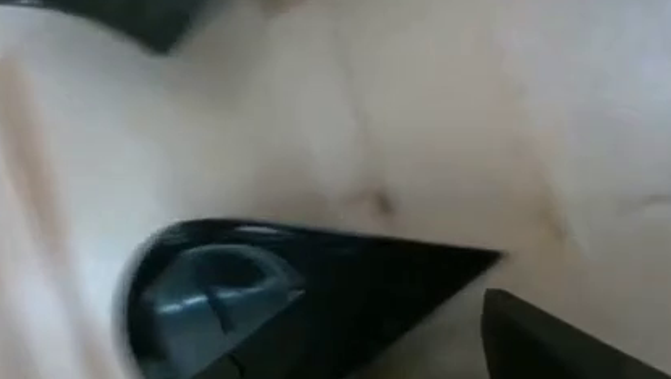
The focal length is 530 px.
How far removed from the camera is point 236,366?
0.232 ft

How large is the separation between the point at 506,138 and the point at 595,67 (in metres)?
0.02

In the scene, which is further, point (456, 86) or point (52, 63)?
point (52, 63)

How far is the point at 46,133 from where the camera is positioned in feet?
0.51

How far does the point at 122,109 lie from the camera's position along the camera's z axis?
0.471ft

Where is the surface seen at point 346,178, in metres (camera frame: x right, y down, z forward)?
(0.003, -0.002, 0.120)

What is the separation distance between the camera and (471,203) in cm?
11.0

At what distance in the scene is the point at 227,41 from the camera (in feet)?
0.43

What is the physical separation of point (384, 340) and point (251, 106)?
6.3cm

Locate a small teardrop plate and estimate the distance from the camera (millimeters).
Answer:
[220,285], 109 millimeters

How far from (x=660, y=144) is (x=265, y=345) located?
0.08 m

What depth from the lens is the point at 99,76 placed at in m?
0.15

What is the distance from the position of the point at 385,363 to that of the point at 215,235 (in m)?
0.05

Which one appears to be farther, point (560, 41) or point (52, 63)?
point (52, 63)

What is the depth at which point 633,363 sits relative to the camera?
0.07 meters

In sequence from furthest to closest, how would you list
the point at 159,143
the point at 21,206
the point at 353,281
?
the point at 21,206 > the point at 159,143 > the point at 353,281

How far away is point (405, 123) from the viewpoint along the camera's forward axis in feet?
0.38

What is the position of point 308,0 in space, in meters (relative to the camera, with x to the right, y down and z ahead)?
(-0.006, -0.042, 0.121)
